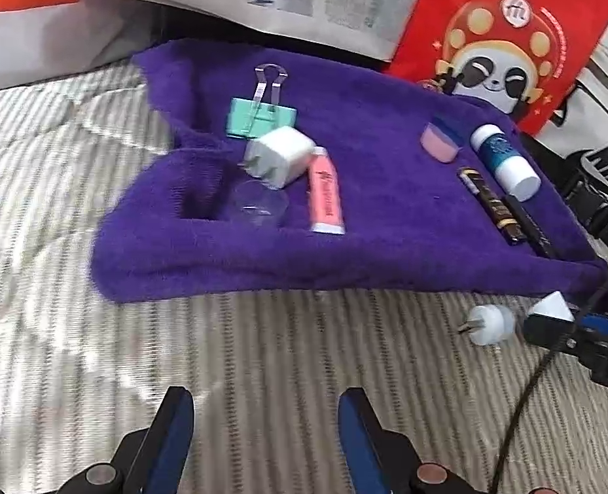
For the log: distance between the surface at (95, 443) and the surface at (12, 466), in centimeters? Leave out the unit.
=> 3.7
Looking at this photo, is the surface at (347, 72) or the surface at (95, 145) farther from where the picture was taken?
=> surface at (347, 72)
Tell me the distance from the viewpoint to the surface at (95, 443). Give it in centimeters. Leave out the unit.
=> 12.3
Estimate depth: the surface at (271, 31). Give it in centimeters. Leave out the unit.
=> 28.3
